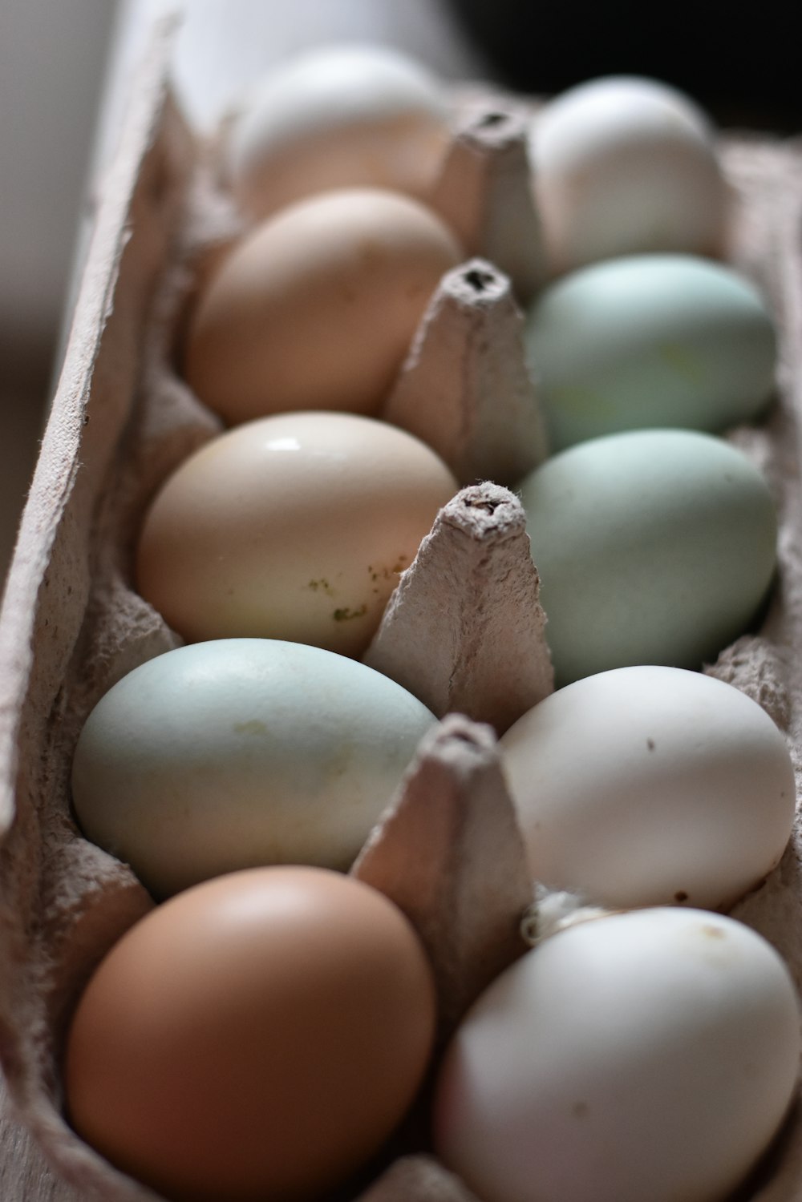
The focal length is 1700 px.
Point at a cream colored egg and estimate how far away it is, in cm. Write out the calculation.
Position in the image: (291, 529)
Endpoints: (137, 586), (450, 473)
Size in pixels = √((450 − 137)² + (586 − 473)²) = 333 px
Physical size ≈ 5.5 cm
Distance from the camera = focal length × physical size ÷ size in pixels = 1700 × 5.5 ÷ 333 = 28.1 cm
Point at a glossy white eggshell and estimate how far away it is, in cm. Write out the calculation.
Position in the image: (242, 761)
Endpoints: (72, 793), (433, 721)
Size in pixels = √((433 − 72)² + (793 − 721)²) = 368 px
Physical size ≈ 5.4 cm
Distance from the camera = focal length × physical size ÷ size in pixels = 1700 × 5.4 ÷ 368 = 24.9 cm
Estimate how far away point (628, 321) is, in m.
0.32
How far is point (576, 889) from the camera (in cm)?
25.1
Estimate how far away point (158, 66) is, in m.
0.34
